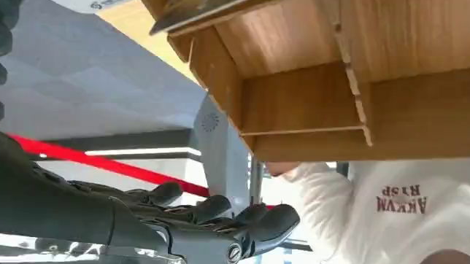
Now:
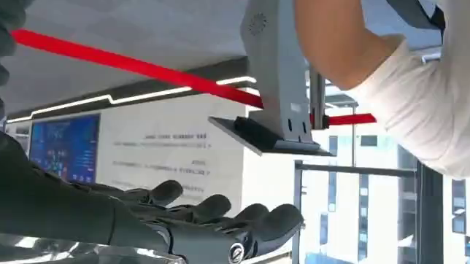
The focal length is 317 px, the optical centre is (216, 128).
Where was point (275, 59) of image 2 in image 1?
[223, 154]
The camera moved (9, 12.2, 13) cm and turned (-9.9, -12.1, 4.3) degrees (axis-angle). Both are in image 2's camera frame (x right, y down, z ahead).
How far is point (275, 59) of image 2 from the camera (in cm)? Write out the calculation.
Same point in image 1: (223, 154)
Lens distortion: small
Corrected for the turn = (223, 154) rotated by (9.9, 12.1, -4.3) degrees = (291, 96)
Disparity in y = 96 - 59 = 37 px
Pixels from centre = 96 - 128 = -32 px
Depth = (focal length · move down - pixels from centre · move ahead) / disparity = (317 · 12.2 - (-32) · 13) / 37 = (3867.4 - (-416)) / 37 = 4283.4 / 37 = 115.8 cm
